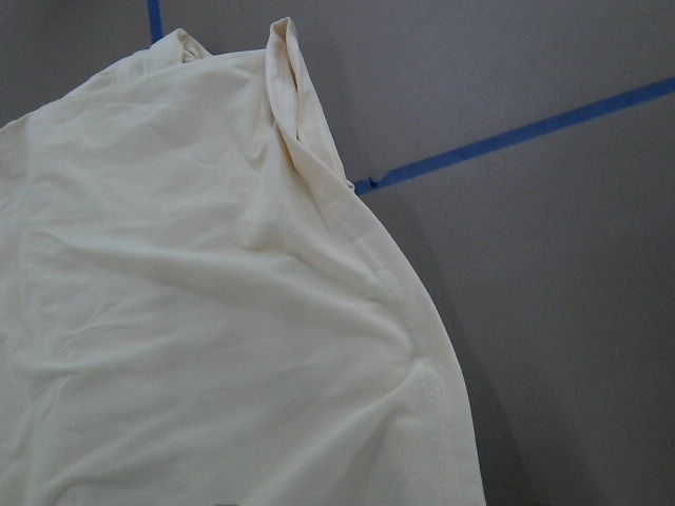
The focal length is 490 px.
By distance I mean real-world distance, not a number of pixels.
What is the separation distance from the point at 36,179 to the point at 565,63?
365 mm

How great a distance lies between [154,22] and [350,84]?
19.0cm

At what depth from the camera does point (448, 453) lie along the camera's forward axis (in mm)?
236

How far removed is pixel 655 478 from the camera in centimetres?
21.7

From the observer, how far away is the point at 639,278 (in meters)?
0.25

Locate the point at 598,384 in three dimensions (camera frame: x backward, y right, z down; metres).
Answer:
(-0.236, 0.126, 0.064)

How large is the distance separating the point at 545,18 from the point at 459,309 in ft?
0.67

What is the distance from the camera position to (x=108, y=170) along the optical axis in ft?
1.11

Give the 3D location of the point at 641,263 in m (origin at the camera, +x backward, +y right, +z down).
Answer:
(-0.252, 0.157, 0.006)

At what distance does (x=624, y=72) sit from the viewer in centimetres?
29.3

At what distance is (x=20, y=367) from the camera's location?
0.29 metres

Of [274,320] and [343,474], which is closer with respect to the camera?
[343,474]

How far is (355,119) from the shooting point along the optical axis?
12.75 inches

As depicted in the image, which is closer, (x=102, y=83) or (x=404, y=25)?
(x=404, y=25)

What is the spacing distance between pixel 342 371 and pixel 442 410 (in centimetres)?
5.5

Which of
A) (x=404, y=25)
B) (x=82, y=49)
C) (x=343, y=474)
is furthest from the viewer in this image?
(x=82, y=49)

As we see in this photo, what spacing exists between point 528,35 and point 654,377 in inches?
8.66

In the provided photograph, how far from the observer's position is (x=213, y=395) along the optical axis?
0.872 feet

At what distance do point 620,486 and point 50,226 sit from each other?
14.13 inches

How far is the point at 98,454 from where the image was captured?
25.6cm

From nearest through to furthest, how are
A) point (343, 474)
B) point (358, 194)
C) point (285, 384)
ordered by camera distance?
point (343, 474)
point (285, 384)
point (358, 194)

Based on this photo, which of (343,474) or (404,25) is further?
(404,25)

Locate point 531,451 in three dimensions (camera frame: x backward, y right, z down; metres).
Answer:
(-0.231, 0.091, 0.095)
